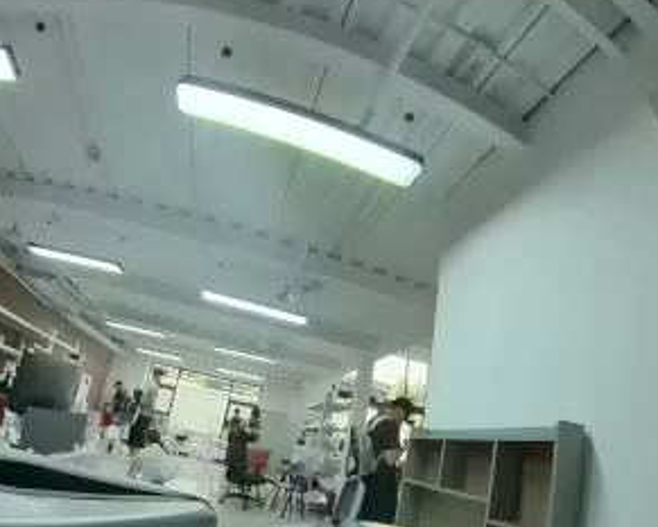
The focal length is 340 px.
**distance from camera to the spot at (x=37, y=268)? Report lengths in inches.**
Roughly 185.0in.

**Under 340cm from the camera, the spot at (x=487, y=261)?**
yes

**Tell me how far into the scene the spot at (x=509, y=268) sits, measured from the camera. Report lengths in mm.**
1453mm.

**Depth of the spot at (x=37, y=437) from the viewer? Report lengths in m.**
Close to 1.250m.

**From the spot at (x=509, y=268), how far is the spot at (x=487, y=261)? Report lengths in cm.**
approx 20.7cm

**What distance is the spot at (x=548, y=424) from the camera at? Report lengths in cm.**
The depth is 92.1cm.

